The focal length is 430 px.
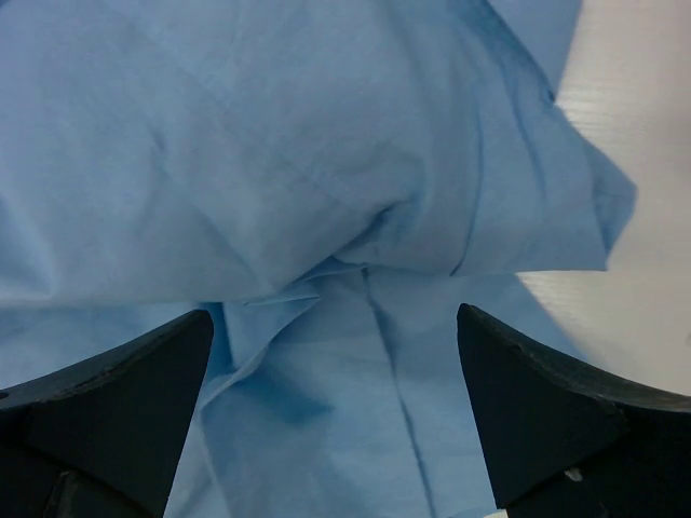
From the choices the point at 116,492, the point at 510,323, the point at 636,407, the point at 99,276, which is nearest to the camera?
the point at 636,407

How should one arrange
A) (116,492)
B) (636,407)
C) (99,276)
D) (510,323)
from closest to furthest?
(636,407) < (116,492) < (99,276) < (510,323)

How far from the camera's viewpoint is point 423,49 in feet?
0.583

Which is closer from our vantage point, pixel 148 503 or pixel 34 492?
pixel 34 492

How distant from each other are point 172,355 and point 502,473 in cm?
9.2

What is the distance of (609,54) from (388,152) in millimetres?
106

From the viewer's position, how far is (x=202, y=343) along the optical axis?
0.458 ft

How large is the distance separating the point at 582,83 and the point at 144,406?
0.689ft

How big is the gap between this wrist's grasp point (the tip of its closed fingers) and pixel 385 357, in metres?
0.089

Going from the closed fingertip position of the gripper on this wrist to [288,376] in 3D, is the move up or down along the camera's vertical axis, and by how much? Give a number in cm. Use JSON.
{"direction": "down", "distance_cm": 4.2}

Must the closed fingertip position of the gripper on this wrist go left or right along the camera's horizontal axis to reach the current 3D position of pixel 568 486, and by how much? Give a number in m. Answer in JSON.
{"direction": "right", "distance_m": 0.044}

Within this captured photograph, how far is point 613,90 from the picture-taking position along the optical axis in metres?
0.187

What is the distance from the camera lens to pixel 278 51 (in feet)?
0.584

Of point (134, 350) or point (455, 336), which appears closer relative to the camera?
point (134, 350)

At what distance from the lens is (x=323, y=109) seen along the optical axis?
0.176m

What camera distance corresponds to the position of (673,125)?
187 millimetres

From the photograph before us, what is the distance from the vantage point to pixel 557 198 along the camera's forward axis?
19.2 centimetres

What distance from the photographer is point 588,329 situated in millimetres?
218

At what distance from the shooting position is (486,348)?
119mm

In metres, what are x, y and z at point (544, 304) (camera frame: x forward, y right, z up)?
(0.219, 0.101, -0.022)

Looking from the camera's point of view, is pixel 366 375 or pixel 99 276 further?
pixel 366 375

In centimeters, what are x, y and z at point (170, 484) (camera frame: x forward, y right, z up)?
(11.5, -4.8, -6.0)

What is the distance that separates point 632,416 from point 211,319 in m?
0.127

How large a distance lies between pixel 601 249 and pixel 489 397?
12.7 centimetres

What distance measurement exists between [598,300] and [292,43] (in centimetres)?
19.0

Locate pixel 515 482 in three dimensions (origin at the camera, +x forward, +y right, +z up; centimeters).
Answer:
(9.9, 3.9, -5.2)

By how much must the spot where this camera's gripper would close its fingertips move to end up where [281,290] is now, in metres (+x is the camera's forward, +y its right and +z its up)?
(0.050, -0.026, 0.006)
